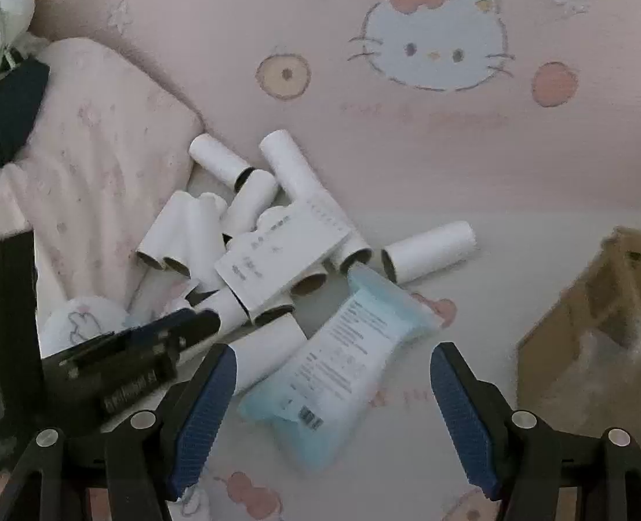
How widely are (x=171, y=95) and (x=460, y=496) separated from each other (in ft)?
1.98

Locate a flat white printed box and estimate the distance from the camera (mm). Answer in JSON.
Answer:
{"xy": [283, 251], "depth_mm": 386}

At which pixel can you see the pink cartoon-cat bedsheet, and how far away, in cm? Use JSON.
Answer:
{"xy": [445, 141], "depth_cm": 41.3}

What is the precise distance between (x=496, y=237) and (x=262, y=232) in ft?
0.95

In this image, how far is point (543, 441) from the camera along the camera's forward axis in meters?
0.06

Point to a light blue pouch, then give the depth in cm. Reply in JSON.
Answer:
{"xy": [341, 361], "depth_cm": 31.5}

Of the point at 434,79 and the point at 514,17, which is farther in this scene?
the point at 434,79

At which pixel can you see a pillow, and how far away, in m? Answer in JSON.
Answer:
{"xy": [86, 141], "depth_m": 0.390}

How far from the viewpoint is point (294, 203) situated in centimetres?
41.8

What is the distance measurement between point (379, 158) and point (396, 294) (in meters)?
0.19

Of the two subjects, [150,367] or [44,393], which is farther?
[150,367]

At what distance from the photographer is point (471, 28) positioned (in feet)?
1.03

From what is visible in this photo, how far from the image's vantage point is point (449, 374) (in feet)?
0.30

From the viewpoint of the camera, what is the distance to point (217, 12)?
37.4 centimetres

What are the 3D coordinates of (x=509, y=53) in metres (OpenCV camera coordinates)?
(0.217, -0.238, 0.319)

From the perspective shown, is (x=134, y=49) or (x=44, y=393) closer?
(x=44, y=393)

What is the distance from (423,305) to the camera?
36.8 centimetres

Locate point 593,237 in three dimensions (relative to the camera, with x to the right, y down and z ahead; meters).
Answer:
(0.375, -0.030, 0.387)

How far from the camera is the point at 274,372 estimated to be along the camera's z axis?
335 mm

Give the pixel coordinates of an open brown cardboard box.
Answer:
[619, 303]

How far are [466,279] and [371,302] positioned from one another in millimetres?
124

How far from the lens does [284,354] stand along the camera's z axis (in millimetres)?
346
